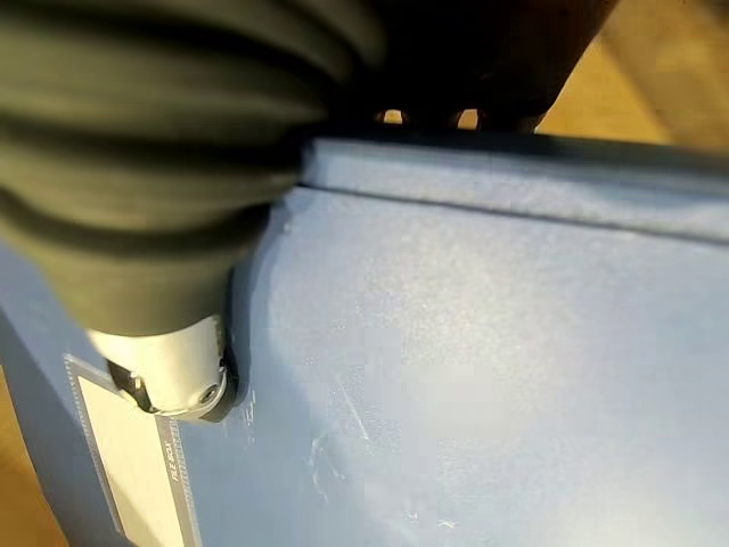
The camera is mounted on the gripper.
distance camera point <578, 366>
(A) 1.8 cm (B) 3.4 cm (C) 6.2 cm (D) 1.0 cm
C
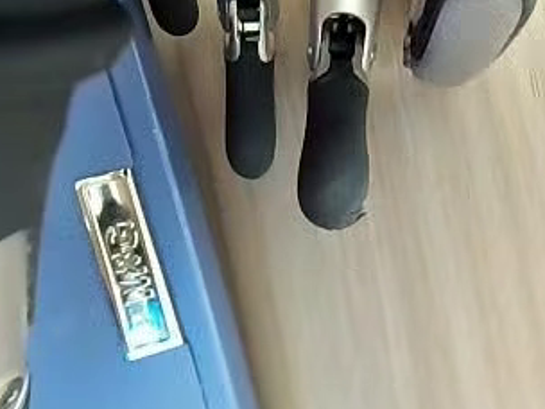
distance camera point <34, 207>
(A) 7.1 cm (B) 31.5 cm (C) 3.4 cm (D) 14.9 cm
A
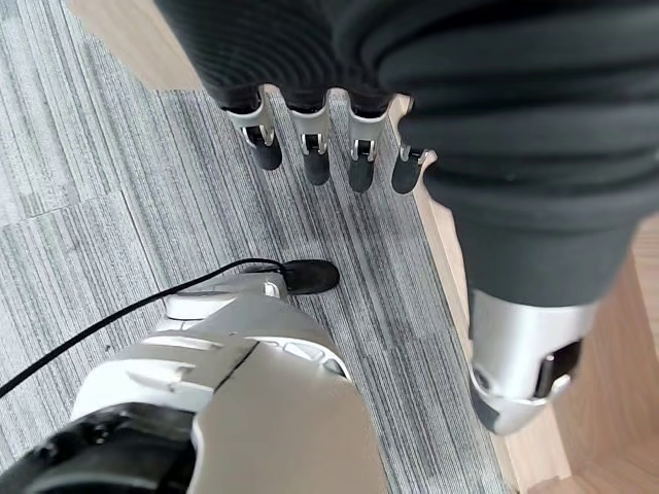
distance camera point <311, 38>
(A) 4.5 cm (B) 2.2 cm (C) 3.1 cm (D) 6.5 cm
D
